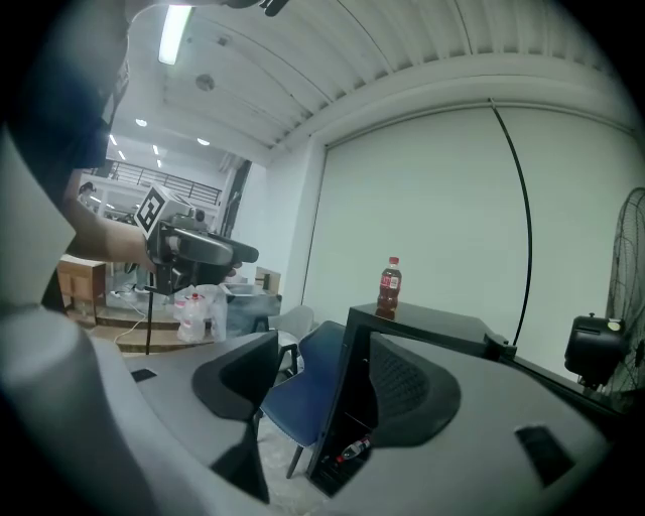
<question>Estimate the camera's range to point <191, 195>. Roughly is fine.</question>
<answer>456 cm.</answer>
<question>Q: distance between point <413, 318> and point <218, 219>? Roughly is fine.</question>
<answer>643 cm.</answer>
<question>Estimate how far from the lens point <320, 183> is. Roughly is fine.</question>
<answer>158 cm.</answer>
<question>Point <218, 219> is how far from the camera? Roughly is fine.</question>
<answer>494 cm.</answer>
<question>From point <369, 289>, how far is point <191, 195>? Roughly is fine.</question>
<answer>701 cm.</answer>
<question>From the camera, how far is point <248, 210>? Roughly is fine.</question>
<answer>248 cm.</answer>
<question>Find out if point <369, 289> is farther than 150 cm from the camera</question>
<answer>No.</answer>
